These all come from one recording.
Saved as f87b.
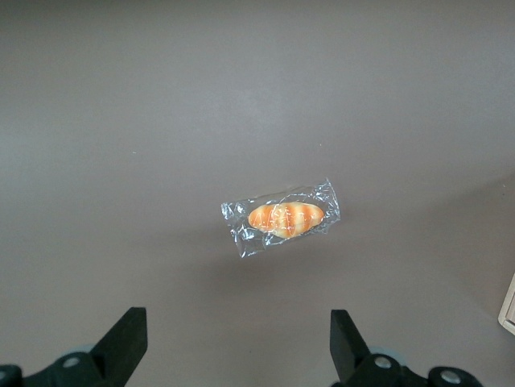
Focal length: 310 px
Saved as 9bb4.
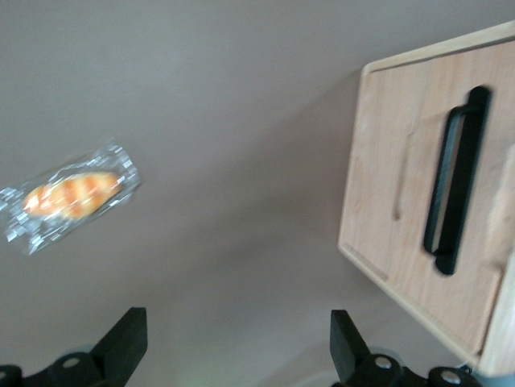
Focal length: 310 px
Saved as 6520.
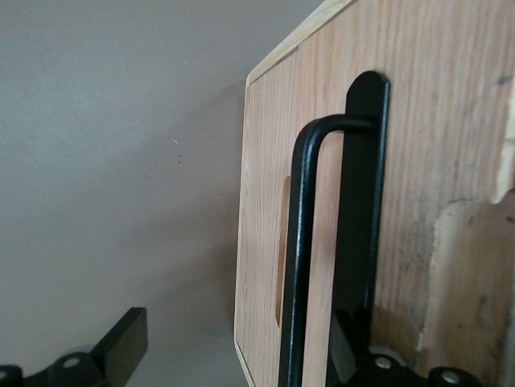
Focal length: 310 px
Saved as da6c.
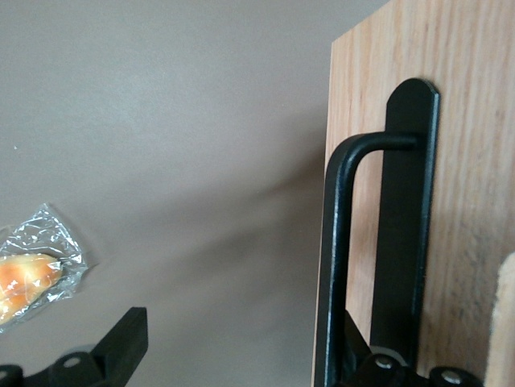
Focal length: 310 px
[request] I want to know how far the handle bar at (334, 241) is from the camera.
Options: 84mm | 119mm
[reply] 119mm
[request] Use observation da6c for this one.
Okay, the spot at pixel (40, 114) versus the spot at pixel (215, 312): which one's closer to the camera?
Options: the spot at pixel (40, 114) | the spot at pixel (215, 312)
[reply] the spot at pixel (40, 114)
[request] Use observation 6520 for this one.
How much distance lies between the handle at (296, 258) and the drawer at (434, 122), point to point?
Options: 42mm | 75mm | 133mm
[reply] 75mm
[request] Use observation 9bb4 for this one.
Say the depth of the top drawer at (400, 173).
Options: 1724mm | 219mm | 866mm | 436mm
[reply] 436mm
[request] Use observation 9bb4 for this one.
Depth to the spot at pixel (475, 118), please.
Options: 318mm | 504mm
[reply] 318mm
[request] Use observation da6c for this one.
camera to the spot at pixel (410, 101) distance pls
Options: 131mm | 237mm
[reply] 131mm
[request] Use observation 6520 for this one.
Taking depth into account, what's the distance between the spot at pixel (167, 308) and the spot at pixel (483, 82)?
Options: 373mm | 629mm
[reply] 373mm
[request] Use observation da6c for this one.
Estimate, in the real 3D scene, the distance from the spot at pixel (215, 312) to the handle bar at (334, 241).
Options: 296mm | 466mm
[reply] 296mm
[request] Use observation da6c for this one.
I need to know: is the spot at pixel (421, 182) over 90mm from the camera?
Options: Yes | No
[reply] Yes
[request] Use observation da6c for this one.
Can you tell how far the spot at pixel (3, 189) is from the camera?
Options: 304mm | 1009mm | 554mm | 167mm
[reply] 304mm
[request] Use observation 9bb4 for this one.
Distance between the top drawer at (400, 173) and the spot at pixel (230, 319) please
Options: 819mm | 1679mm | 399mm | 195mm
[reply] 399mm
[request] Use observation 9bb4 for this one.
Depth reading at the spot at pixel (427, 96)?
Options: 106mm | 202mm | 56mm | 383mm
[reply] 383mm
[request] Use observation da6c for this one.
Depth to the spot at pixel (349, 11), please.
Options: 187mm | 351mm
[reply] 351mm
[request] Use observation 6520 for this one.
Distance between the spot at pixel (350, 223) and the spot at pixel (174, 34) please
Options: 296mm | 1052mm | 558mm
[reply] 296mm
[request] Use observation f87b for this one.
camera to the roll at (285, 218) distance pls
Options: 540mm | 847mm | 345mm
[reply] 540mm
